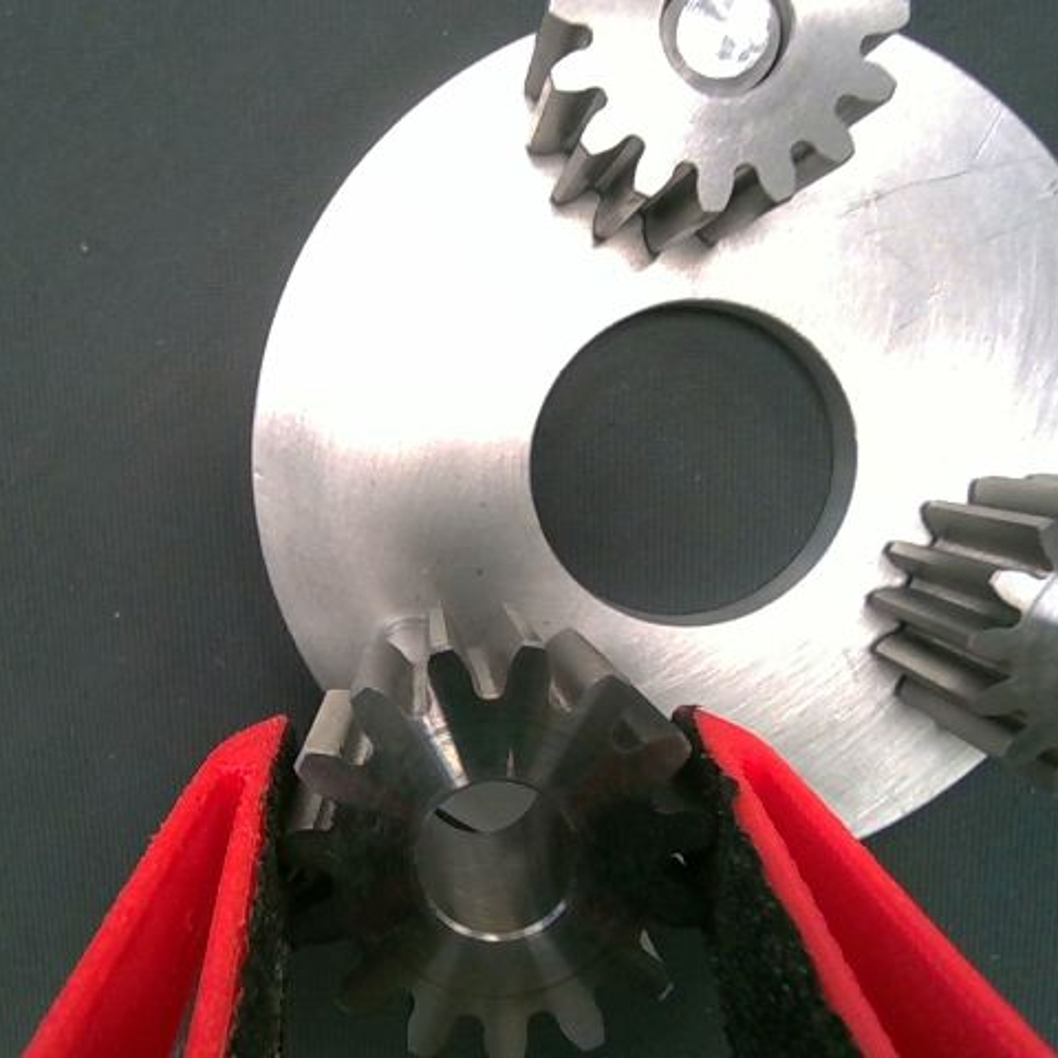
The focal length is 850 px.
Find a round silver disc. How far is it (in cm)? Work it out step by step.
Pixel: (402, 441)
Endpoints: (293, 274), (1022, 473)
Span in pixels = √((1022 − 293)² + (473 − 274)²) = 756 px
Physical span ≈ 11.6 cm
Depth = focal length × physical span ÷ span in pixels = 850 × 11.6 ÷ 756 = 13.0 cm
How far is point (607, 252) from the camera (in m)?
0.126
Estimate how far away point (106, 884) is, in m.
0.150
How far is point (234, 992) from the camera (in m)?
0.062
